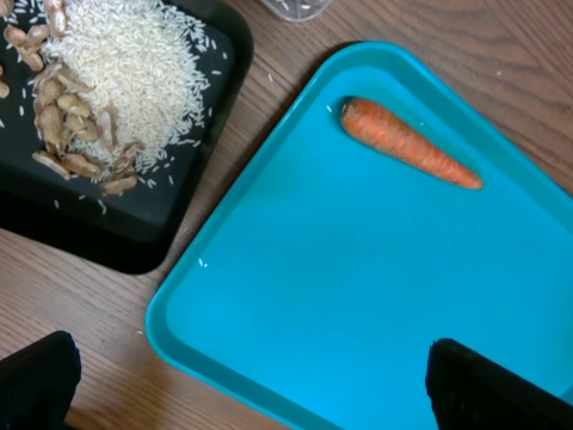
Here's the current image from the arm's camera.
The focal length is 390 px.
Which way does the carrot have to go in the picture to reach the tray @ (x=352, y=262)? Up or down? down
Say left or right: where is the tray @ (x=352, y=262) relative to the gripper in the picture? right
Can you tell me whether moving the gripper 8.4 cm forward would leave its fingertips short of the tray @ (x=352, y=262)? Yes.
After a forward step of 14 cm, would the gripper's fingertips sit beyond the carrot? No.
is the robot hand on the right or left of the carrot in this shot? left
